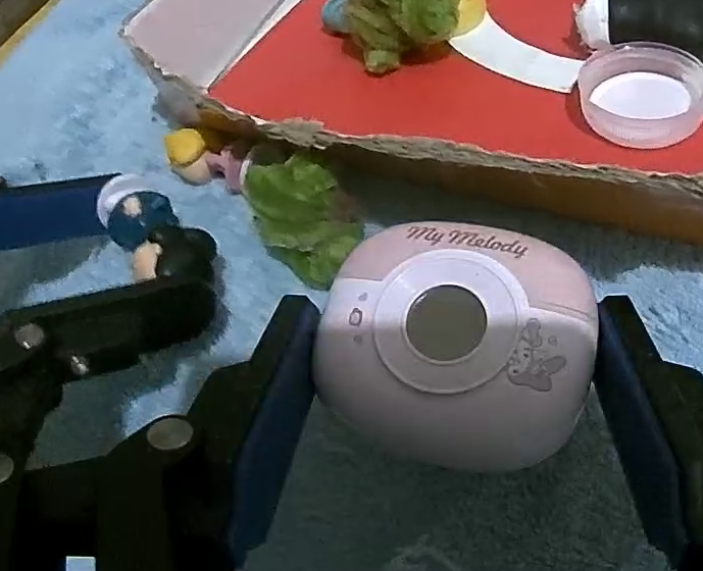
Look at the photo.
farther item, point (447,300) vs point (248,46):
Point (248,46).
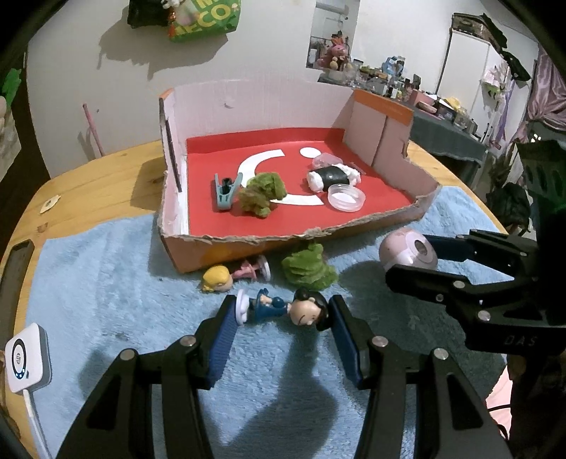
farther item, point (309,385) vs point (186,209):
Point (186,209).
